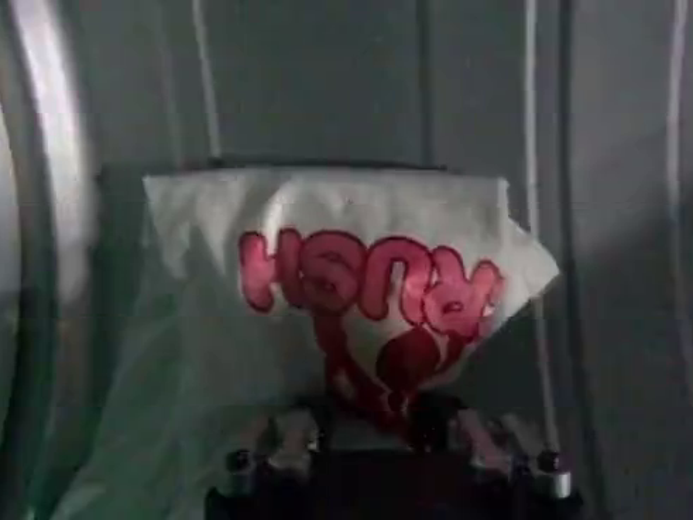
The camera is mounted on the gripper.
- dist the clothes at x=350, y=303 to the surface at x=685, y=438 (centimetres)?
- Roughly 16.2 centimetres
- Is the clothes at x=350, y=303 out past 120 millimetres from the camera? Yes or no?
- Yes
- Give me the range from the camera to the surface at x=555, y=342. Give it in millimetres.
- Roughly 193 millimetres
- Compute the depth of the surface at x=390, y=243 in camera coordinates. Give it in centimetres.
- Roughly 15.4 centimetres
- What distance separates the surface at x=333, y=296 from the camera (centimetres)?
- Roughly 15.6 centimetres
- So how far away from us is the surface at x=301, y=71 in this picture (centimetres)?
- Roughly 16.4 centimetres
